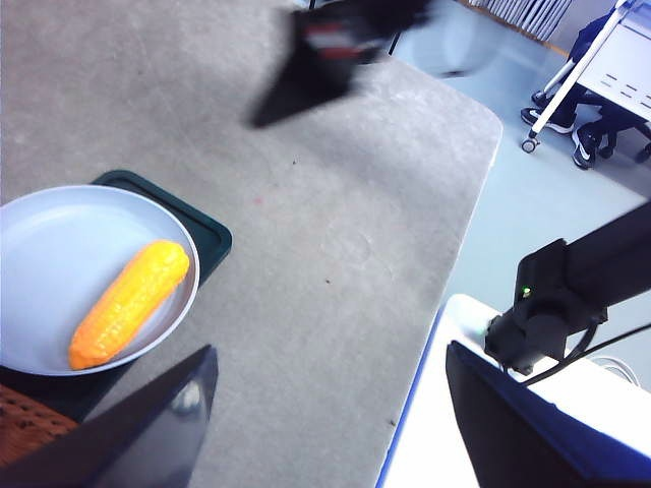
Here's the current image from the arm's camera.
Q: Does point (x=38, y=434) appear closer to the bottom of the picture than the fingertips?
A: yes
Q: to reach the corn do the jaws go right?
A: no
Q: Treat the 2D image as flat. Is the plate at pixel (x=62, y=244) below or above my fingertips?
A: above
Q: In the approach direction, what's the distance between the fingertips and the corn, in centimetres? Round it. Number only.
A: 25
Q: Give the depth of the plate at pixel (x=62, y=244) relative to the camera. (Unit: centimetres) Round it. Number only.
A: 46
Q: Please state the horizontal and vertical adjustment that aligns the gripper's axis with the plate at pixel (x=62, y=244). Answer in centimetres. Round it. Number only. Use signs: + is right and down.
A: -27, 9
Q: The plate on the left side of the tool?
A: yes
